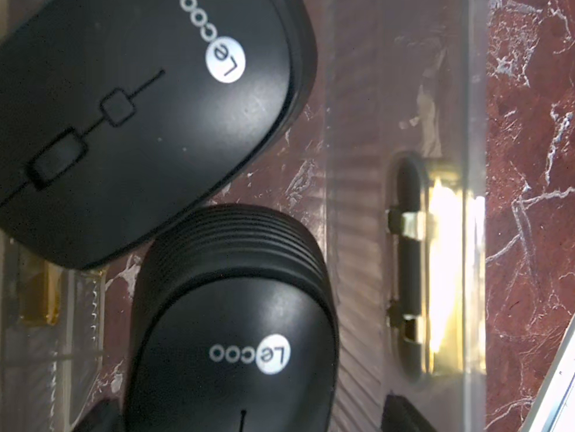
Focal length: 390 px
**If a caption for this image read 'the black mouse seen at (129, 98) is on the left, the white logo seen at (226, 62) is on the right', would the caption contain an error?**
no

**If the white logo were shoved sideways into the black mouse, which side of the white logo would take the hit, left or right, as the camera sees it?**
left

